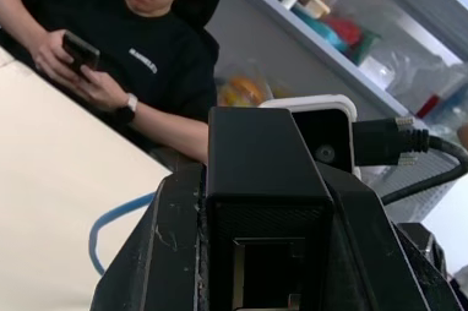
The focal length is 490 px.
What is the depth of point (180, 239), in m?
0.065
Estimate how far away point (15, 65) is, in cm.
67.6
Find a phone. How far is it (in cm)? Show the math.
Position in the image: (80, 50)
Edge pixels: (62, 44), (96, 66)
Span in pixels = √((96 − 62)² + (66 − 44)²) = 40 px
Real span ≈ 7.1 cm
Distance from the camera = focal length × real span / span in pixels = 490 × 7.1 / 40 = 87.0 cm
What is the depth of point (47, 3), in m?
1.060
